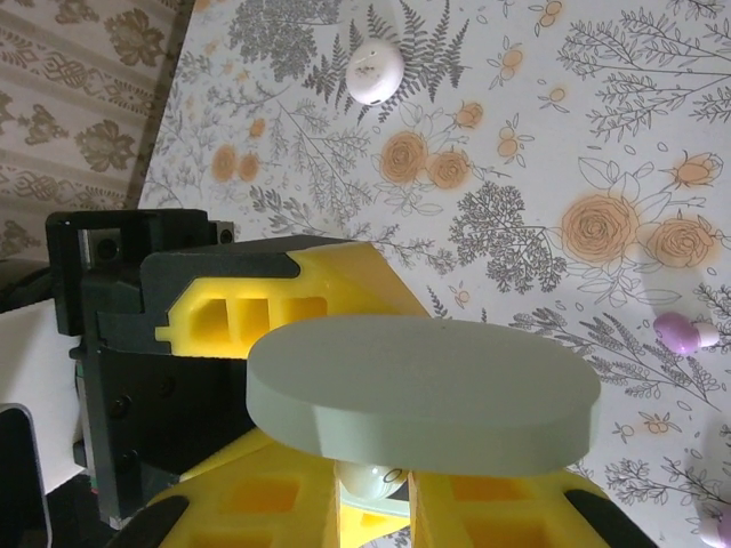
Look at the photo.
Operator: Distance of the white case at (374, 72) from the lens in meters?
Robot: Roughly 0.336 m
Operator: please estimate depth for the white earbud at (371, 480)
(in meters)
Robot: Roughly 0.099 m
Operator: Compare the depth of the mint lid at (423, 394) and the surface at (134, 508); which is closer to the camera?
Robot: The mint lid at (423, 394)
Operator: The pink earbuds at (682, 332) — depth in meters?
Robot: Roughly 0.220 m
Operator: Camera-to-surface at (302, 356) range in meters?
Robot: Roughly 0.074 m
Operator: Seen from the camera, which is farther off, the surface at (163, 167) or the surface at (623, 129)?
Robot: The surface at (163, 167)
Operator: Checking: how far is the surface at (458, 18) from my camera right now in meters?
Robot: Roughly 0.322 m
